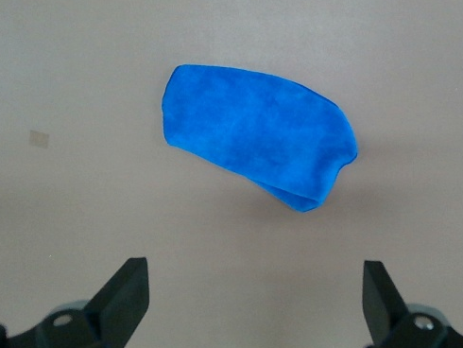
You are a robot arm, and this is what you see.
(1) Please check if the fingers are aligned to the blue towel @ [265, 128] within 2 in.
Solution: yes
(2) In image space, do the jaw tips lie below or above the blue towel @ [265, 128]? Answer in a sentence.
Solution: The jaw tips appear below the blue towel @ [265, 128] in the picture.
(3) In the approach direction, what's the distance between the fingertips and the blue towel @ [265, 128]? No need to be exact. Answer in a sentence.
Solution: The blue towel @ [265, 128] is 15 in ahead.
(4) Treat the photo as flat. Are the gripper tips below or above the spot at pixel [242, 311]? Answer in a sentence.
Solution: The gripper tips appear above the spot at pixel [242, 311] in the photo.
